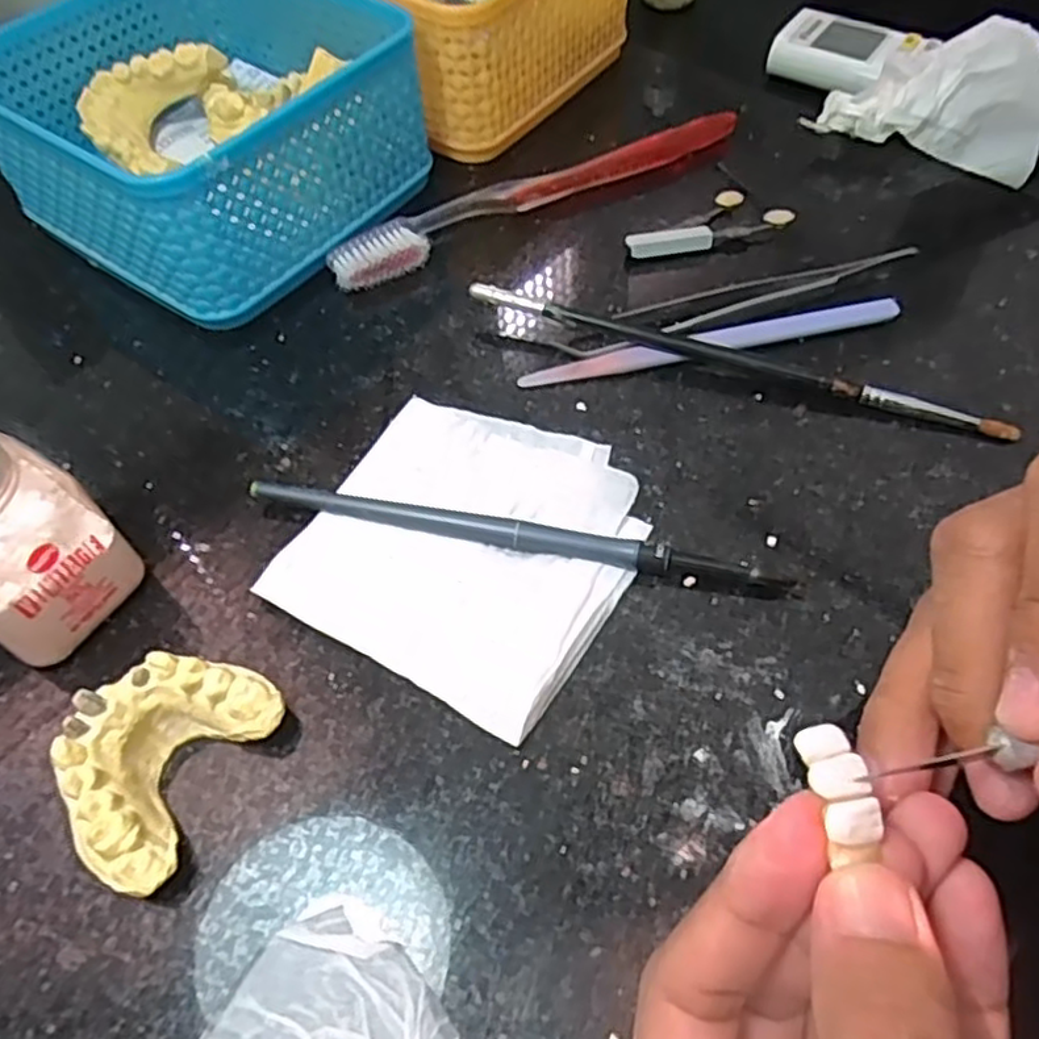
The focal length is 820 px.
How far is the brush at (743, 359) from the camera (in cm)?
28.1
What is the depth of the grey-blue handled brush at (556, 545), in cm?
24.5
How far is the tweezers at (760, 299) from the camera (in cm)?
30.0
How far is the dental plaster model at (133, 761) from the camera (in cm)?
20.2
